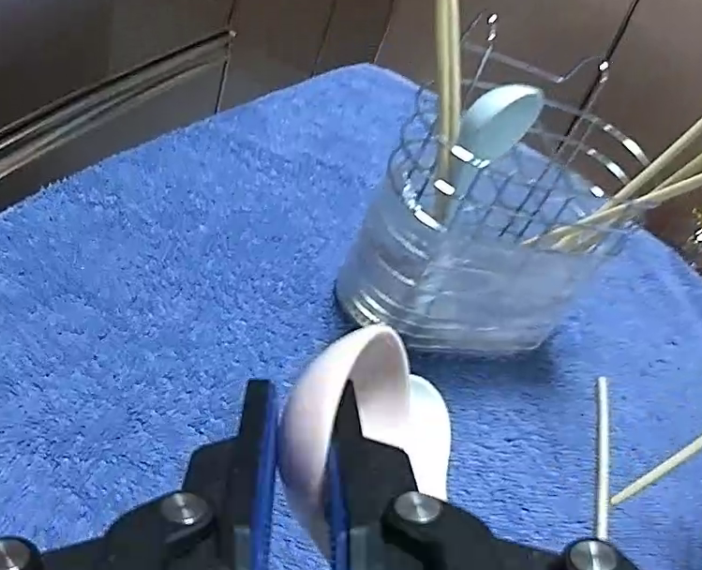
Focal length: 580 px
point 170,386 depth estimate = 27 centimeters
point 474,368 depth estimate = 34 centimeters
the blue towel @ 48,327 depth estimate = 26 centimeters
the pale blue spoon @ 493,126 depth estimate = 25 centimeters
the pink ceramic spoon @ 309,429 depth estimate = 10 centimeters
